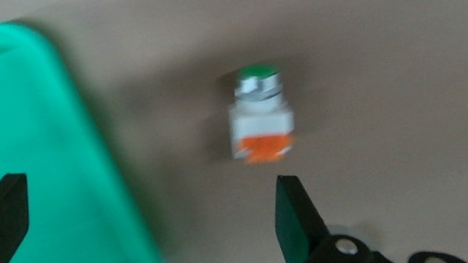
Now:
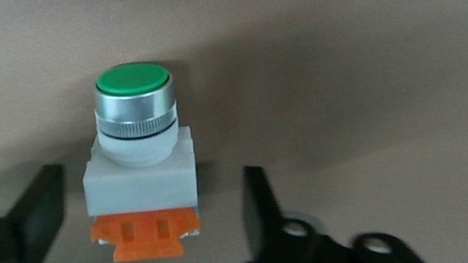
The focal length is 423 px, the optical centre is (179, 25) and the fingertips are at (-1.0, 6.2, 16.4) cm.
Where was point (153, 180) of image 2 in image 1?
[267, 121]
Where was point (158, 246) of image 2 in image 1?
[267, 154]
